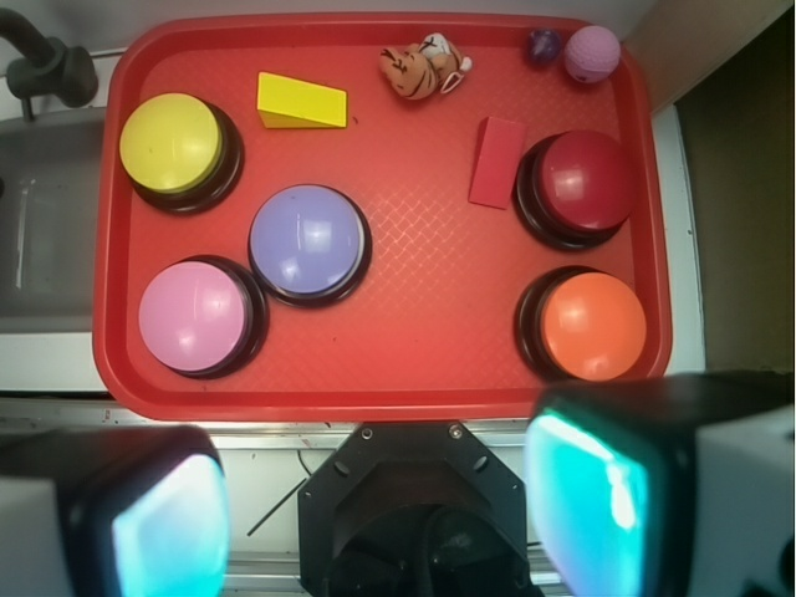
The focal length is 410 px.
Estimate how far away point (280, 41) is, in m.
0.303
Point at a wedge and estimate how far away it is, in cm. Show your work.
Location: (302, 101)
Opposite edges: (258, 100), (346, 100)
Size in the image = 346 - 258 = 88 px
Physical size ≈ 6.3 cm
Distance from the camera = focal length * physical size / size in the image = 410 * 6.3 / 88 = 29.4 cm
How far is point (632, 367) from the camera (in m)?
0.284
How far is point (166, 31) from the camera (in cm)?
29.3
